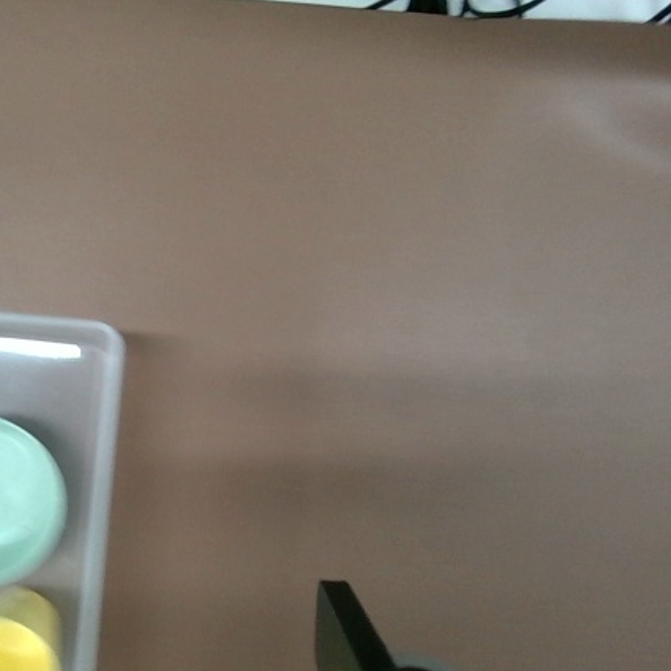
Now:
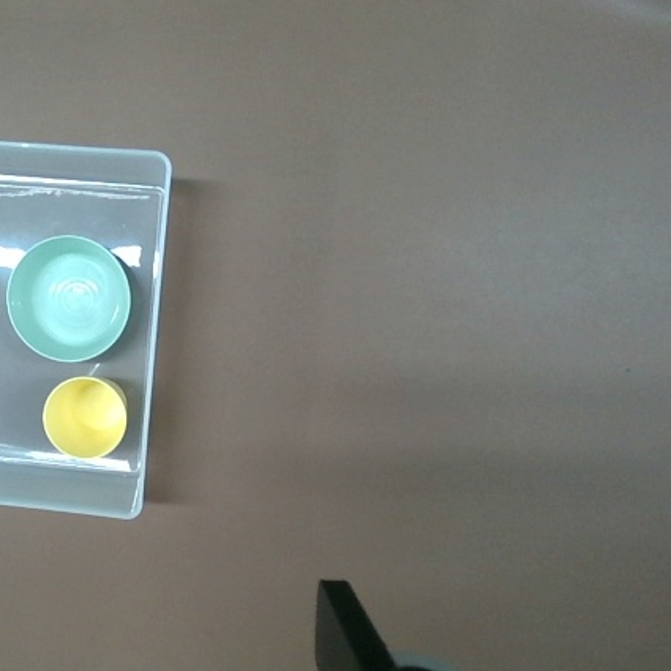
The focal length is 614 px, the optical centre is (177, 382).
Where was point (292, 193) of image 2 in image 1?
[269, 354]
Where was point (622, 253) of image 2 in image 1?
[648, 429]
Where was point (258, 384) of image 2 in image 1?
[227, 592]
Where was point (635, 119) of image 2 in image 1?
[655, 278]
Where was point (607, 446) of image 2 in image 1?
[642, 656]
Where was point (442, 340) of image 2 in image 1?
[451, 533]
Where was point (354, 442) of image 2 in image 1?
hidden
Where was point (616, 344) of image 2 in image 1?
[646, 535]
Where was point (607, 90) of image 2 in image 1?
[623, 245]
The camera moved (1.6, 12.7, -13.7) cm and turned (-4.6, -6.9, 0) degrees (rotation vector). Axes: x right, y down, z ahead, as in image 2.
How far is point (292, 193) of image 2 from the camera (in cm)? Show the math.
Match in image 1: (269, 354)
Lens distortion: small
Corrected for the turn = (269, 354) rotated by (4.6, 6.9, 0) degrees = (347, 303)
Disparity in y = 303 - 193 = 110 px
Pixels from centre = 303 - 382 = -79 px
Depth = (focal length * move down - pixels from centre * move ahead) / disparity = (614 * 12.7 - (-79) * (-13.7)) / 110 = (7797.8 - 1082.3) / 110 = 6715.5 / 110 = 61.0 cm
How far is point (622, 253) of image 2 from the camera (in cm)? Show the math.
Match in image 1: (648, 429)
Lens distortion: too large to triangulate
Depth by eye ~ 59.5 cm
